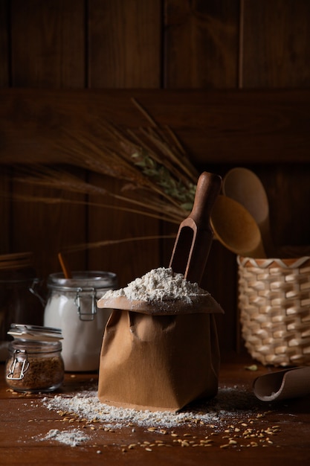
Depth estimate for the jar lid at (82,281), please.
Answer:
approximately 1393 millimetres
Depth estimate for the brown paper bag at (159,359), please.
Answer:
approximately 1196 millimetres
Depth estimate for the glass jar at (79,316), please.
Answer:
approximately 1373 millimetres
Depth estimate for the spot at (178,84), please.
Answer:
approximately 1531 millimetres
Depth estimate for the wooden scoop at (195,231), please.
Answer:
approximately 1234 millimetres
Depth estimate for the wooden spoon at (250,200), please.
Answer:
approximately 1479 millimetres
